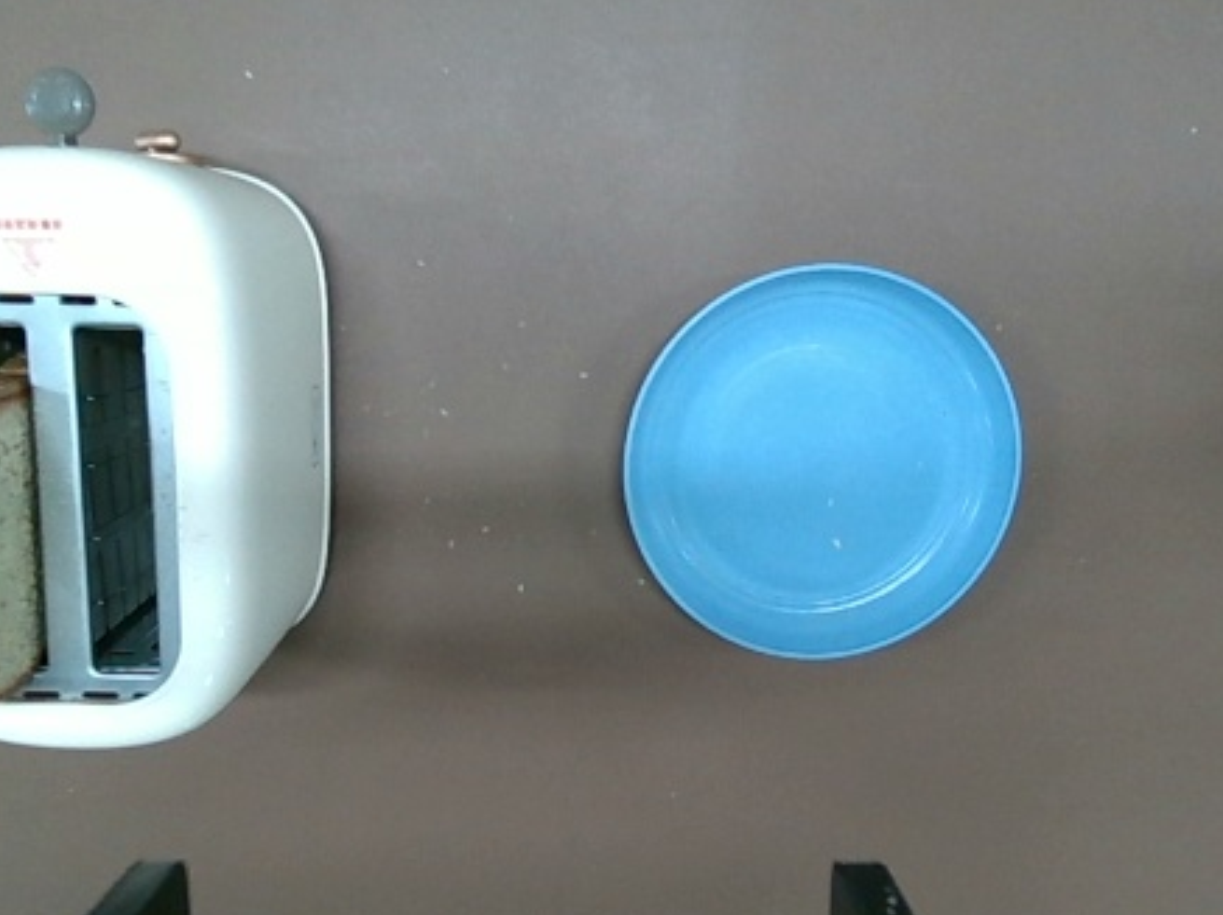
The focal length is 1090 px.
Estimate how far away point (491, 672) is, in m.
0.576
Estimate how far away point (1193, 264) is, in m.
0.547
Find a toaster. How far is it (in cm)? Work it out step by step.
Location: (155, 278)
Opposite edges: (100, 149), (100, 745)
Size in pixels = 745 - 149 = 596 px
Real size ~ 21.7 cm
Depth = focal length * real size / size in pixels = 1090 * 21.7 / 596 = 39.7 cm
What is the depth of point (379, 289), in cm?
53.9
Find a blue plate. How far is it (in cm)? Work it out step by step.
Location: (826, 426)
Opposite edges: (625, 460), (1020, 460)
Size in pixels = 1020 - 625 = 395 px
Real size ~ 19.8 cm
Depth = focal length * real size / size in pixels = 1090 * 19.8 / 395 = 54.6 cm
